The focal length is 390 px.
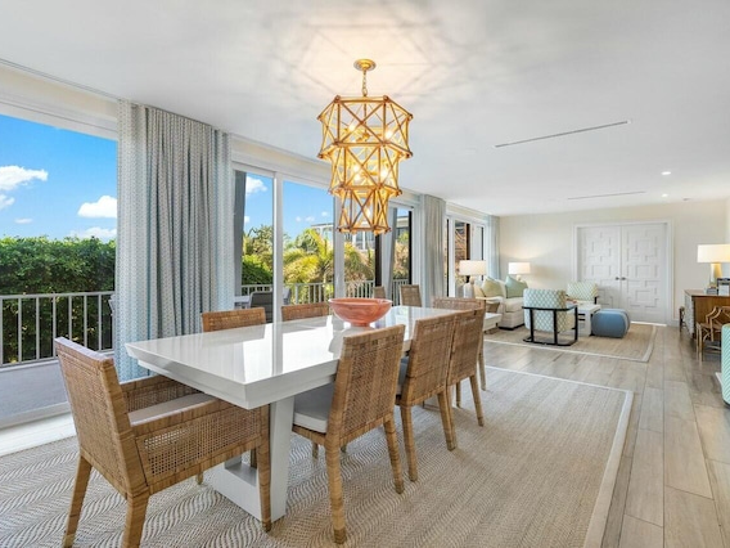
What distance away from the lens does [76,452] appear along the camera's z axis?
2.49 m

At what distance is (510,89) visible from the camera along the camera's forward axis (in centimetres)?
272

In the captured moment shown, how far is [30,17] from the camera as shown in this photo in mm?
2025

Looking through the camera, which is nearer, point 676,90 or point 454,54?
point 454,54

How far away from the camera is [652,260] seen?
7713mm

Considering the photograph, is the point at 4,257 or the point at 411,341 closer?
the point at 411,341

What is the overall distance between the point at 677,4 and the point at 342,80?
6.02 ft

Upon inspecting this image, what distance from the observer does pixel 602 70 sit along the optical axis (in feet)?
7.98

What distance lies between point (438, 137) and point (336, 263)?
2177 millimetres

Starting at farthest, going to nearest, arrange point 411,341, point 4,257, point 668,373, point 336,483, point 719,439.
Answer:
point 668,373
point 4,257
point 719,439
point 411,341
point 336,483

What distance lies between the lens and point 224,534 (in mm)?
1689

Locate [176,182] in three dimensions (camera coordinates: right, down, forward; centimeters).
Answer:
(-155, -76, 323)

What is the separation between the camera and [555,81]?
259 centimetres

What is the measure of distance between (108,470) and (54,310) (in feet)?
10.4

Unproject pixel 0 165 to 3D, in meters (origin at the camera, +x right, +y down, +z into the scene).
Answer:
(-2.85, -0.85, 3.09)

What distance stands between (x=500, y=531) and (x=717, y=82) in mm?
3156

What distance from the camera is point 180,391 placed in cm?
191

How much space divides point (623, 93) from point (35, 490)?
4.38m

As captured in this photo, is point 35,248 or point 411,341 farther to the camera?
point 35,248

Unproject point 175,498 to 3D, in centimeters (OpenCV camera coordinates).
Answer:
(-95, 113, 196)

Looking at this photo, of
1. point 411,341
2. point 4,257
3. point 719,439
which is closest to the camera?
point 411,341

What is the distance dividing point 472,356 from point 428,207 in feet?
14.0

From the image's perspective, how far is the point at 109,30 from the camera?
2119mm
